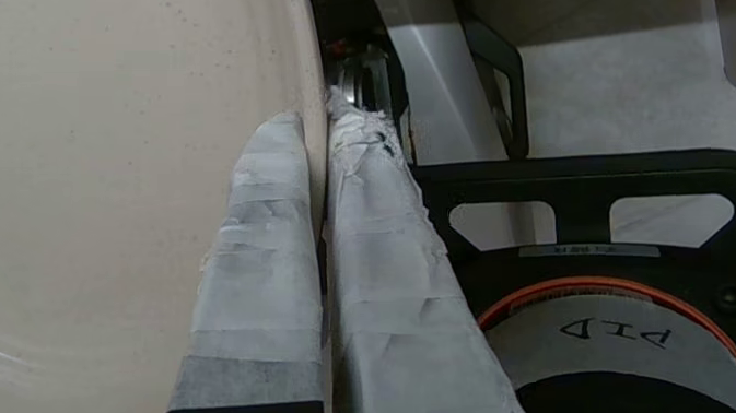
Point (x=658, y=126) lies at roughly 107.9 cm from the camera.
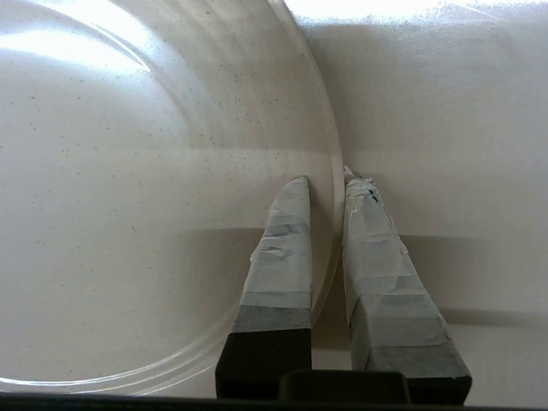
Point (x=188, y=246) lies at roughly 16.4 cm from the camera.
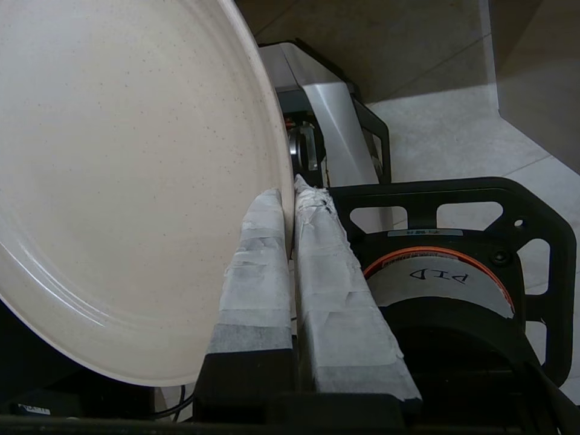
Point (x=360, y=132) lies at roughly 87.3 cm from the camera.
